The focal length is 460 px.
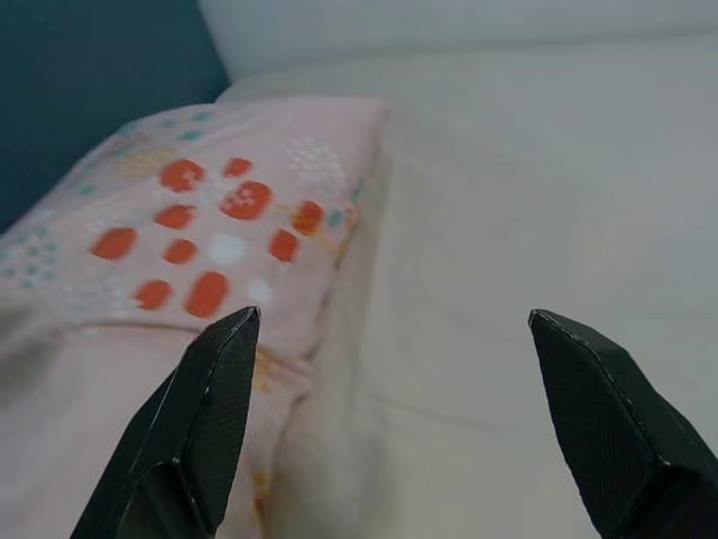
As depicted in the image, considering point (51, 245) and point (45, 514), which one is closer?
point (45, 514)

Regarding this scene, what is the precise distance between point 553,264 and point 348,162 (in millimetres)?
226

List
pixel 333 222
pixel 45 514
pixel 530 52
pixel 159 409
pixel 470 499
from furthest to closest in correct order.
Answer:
pixel 530 52 → pixel 333 222 → pixel 470 499 → pixel 45 514 → pixel 159 409

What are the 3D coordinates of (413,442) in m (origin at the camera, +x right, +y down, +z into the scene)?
(0.041, 0.139, 0.354)

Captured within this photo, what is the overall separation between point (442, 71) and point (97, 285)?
65.1 centimetres

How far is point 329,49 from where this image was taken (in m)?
0.839

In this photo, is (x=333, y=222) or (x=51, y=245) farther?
(x=333, y=222)

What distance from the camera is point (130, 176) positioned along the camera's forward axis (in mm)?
385

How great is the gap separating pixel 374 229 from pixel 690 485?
46.1 centimetres

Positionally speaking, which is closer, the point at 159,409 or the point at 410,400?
the point at 159,409

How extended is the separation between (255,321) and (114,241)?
27.2cm

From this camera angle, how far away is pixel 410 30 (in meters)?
0.800

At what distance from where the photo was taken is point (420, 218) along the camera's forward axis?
519mm

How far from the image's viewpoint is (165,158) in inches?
15.71

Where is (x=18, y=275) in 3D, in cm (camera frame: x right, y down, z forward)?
(-24.2, 0.8, 32.2)

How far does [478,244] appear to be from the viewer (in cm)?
47.7

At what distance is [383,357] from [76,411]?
235mm

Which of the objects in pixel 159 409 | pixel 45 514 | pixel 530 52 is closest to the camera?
pixel 159 409

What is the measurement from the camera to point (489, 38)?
2.606 ft

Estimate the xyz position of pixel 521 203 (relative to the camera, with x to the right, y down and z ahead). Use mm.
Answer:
(179, -67, 507)

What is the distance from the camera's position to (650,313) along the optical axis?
0.387 m

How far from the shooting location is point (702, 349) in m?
0.357

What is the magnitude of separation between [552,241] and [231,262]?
0.317 meters
